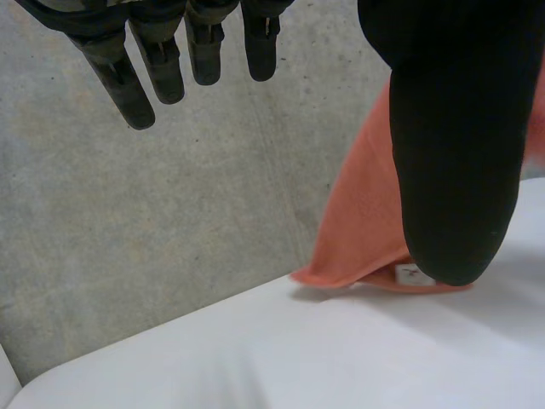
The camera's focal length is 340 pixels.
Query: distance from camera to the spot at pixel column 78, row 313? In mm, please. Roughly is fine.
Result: ~615 mm
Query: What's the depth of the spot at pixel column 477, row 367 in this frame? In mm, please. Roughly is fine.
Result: ~328 mm
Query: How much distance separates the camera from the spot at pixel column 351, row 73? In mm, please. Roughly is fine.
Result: ~712 mm
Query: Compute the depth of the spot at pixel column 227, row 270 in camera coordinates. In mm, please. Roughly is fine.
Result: ~682 mm
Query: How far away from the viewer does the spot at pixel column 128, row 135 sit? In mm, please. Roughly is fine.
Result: ~606 mm
